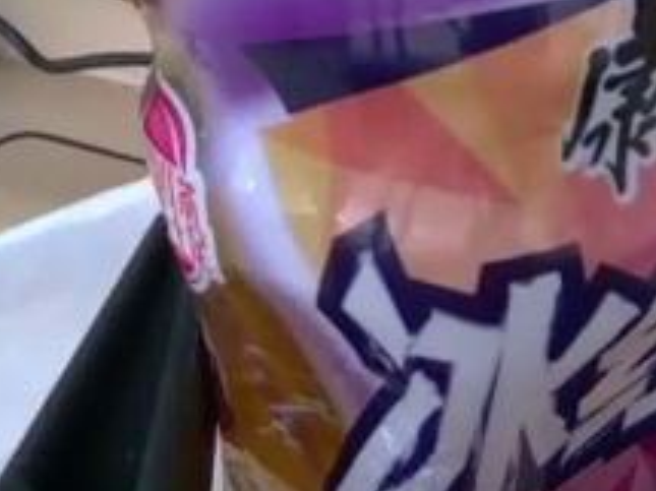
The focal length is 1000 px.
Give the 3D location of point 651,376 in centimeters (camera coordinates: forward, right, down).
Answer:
(8.2, 2.7, 1.1)

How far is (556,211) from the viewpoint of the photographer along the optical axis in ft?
0.229

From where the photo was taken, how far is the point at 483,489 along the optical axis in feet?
0.271

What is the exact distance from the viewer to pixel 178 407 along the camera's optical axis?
93 millimetres

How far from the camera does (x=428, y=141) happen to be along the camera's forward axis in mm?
67

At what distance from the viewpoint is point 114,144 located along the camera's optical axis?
18.17 inches

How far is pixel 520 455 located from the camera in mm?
81

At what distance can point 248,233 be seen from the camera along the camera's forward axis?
0.077 metres

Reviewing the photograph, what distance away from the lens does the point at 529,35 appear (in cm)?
6.3

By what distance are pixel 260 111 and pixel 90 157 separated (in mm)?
395

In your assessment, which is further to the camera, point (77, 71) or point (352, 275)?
point (77, 71)

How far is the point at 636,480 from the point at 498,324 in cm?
2.6

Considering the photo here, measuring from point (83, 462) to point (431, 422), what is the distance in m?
0.033

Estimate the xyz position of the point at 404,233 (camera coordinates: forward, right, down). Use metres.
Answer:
(0.071, 0.006, -0.001)

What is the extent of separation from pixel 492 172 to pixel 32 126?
44.8cm

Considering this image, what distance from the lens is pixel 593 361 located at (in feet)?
0.257

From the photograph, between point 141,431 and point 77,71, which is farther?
point 77,71

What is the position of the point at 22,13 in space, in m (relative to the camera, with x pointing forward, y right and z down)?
(0.542, -0.161, -0.124)

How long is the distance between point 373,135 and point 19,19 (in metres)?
0.517
